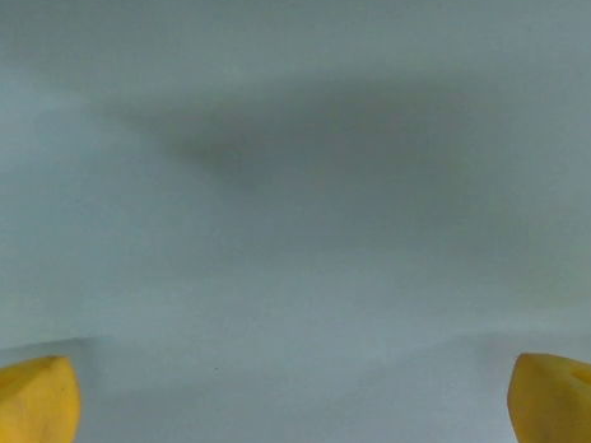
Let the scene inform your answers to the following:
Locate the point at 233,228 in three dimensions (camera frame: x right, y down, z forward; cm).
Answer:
(-1.2, 0.1, 9.3)

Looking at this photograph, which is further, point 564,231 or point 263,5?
point 564,231

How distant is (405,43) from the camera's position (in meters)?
0.078

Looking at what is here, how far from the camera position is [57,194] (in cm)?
8.7

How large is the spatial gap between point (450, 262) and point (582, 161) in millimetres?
30

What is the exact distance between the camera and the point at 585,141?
0.089 meters

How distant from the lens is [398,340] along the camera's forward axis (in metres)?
0.110

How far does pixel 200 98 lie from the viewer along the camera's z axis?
3.17 inches

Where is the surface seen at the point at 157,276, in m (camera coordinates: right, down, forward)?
(-0.027, 0.011, 0.098)

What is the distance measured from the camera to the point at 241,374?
0.369 feet

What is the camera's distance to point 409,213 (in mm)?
94

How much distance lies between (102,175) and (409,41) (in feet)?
0.185

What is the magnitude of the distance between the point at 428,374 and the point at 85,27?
9.9 centimetres

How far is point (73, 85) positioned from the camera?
78mm

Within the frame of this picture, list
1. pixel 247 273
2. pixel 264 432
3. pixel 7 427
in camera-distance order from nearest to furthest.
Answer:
1. pixel 7 427
2. pixel 247 273
3. pixel 264 432

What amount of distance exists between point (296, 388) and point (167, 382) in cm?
2.9

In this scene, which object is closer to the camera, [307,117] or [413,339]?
[307,117]

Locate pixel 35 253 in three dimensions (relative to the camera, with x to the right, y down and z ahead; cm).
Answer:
(-4.9, 0.6, 9.3)

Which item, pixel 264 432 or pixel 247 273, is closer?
pixel 247 273

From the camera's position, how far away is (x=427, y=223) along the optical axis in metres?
0.096

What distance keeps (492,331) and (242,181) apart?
0.065 m

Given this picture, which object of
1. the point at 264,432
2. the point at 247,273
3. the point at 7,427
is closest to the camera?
the point at 7,427

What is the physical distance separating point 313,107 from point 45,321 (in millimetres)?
69
